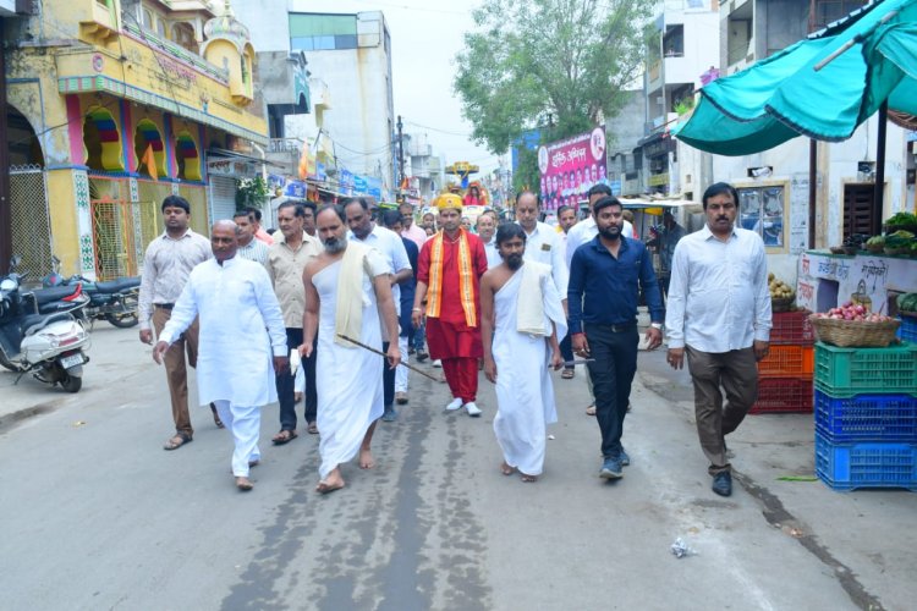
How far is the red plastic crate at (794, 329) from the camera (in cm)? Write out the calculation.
Opposite edges: (771, 330), (813, 330)
Actual size ≈ 35.8 cm
Size in the image = 813 − 771 = 42 px
Focal length ≈ 810 px
Distance = focal length × actual size / size in the image = 810 × 35.8 / 42 = 690.4 cm
